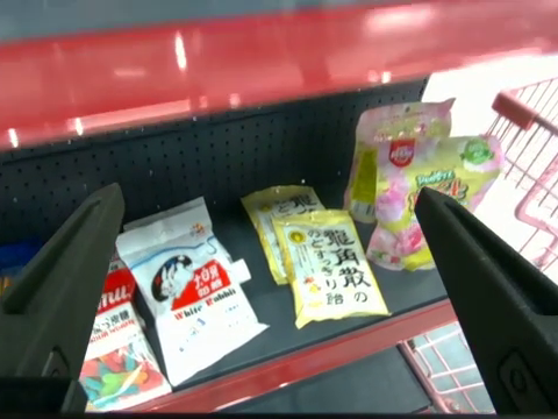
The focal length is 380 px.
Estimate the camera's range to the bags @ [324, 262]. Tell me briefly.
The bags @ [324, 262] appears at a camera distance of 57.4 centimeters.

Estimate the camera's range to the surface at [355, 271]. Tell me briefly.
The surface at [355, 271] appears at a camera distance of 57.2 centimeters.

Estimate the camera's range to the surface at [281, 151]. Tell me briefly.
The surface at [281, 151] appears at a camera distance of 65.7 centimeters.

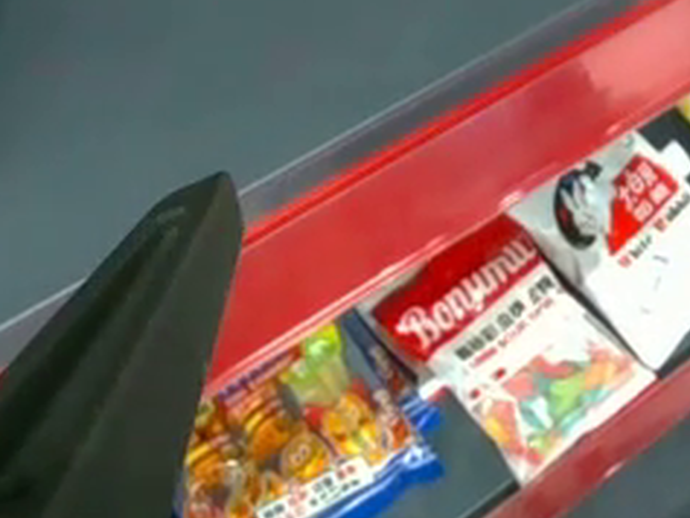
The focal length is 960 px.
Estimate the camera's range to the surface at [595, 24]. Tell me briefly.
The surface at [595, 24] appears at a camera distance of 30.7 centimeters.

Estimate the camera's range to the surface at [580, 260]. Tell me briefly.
The surface at [580, 260] appears at a camera distance of 69.1 centimeters.

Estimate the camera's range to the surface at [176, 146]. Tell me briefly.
The surface at [176, 146] appears at a camera distance of 30.3 centimeters.

